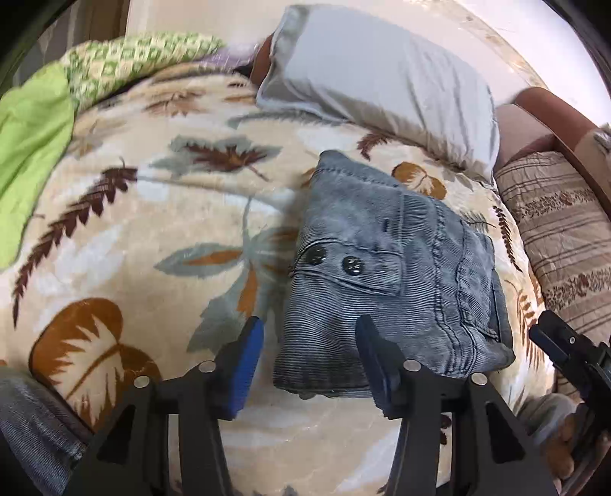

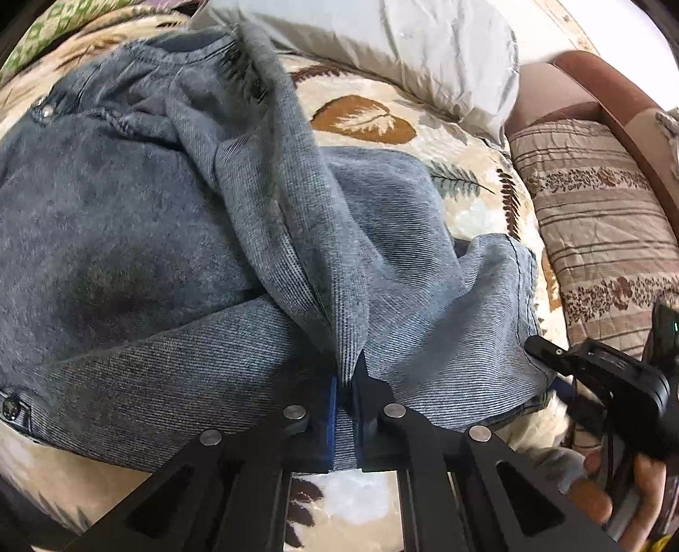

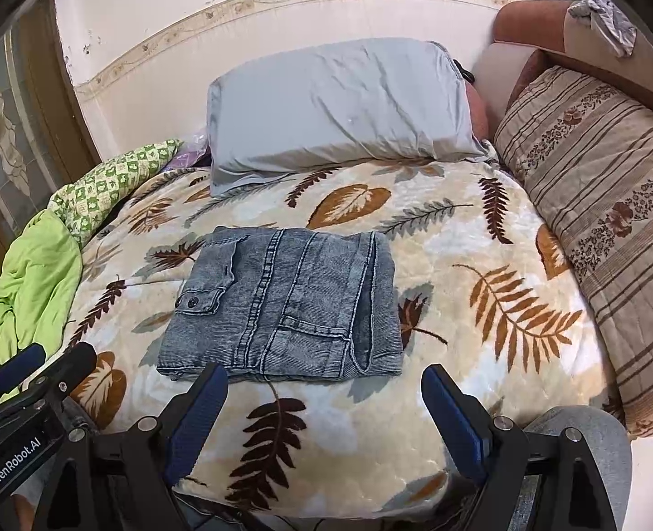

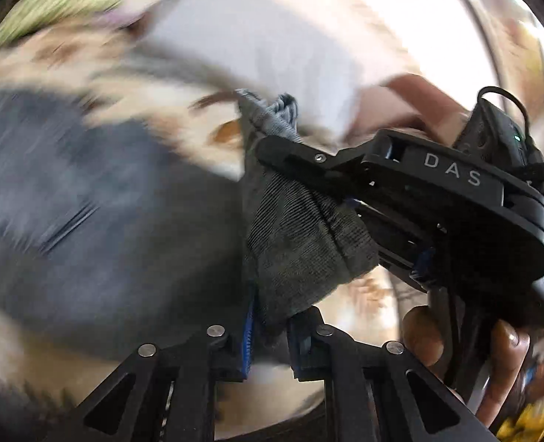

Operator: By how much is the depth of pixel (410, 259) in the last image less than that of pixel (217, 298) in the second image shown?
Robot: 0.031 m
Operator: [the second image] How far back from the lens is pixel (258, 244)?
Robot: roughly 0.114 m
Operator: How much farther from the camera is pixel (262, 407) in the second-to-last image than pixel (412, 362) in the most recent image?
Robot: 0.177 m
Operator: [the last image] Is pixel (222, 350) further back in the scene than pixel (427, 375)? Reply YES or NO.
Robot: YES
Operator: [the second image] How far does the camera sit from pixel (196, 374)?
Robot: roughly 0.090 m
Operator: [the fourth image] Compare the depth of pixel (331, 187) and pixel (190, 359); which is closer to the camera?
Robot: pixel (190, 359)
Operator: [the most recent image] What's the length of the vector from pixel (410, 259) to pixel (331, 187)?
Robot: roughly 0.048 m
